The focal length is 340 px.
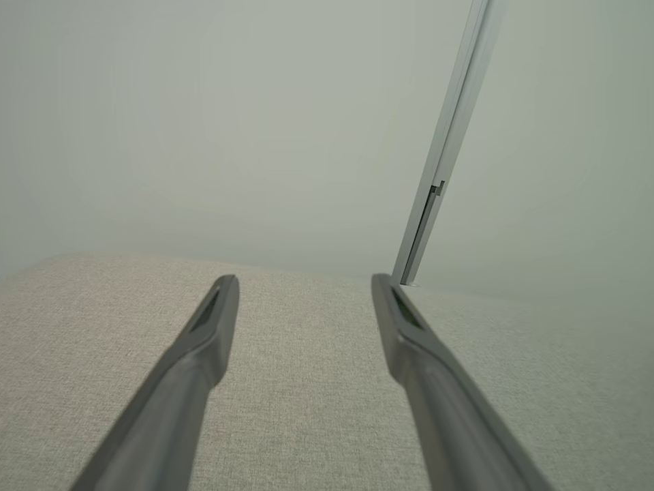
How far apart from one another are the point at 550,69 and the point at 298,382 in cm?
75.7

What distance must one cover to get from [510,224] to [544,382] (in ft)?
1.754

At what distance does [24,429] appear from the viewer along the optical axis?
0.195 metres

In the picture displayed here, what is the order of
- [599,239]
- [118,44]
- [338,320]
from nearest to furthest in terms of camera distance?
[338,320] → [118,44] → [599,239]

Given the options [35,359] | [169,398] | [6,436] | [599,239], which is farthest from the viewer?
[599,239]

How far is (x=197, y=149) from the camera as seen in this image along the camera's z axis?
25.07 inches

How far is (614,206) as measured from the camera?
2.602 feet

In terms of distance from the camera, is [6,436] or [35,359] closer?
[6,436]

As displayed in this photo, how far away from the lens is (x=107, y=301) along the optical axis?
1.107 ft

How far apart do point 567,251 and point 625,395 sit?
0.579 metres

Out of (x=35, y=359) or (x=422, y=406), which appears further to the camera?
(x=35, y=359)

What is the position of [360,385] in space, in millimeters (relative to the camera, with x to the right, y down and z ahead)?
(27, 117, 283)

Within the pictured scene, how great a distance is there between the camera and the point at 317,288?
44.6cm

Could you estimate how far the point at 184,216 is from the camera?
68.3 centimetres

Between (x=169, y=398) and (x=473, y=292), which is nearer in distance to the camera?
(x=169, y=398)

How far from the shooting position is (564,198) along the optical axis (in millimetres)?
778

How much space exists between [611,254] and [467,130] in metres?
0.516

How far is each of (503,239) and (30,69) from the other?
1017 millimetres

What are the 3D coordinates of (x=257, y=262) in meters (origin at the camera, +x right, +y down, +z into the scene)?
(-0.157, 0.039, 0.743)

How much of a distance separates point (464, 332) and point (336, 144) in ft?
1.407

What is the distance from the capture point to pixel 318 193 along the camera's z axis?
0.702m

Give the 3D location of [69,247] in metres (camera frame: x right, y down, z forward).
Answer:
(-0.551, 0.006, 0.677)

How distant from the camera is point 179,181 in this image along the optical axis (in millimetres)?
656
